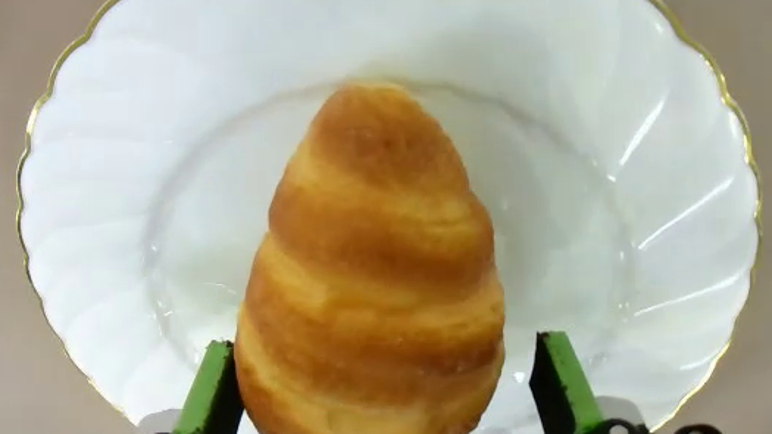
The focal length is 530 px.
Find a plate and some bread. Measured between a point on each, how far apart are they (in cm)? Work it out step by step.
Plate: at (596, 127), depth ≈ 11.0 cm
Bread: at (371, 330), depth ≈ 10.5 cm
Offset in the image plane ≈ 6.6 cm
Depth offset = 11.0 − 10.5 = 0.5 cm
Straight-line distance = √(offset in the image plane² + depth offset²) = √(6.6² + 0.5²) = 6.6 cm
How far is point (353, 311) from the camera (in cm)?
10.4
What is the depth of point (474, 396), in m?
0.12
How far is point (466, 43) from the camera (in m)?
0.10
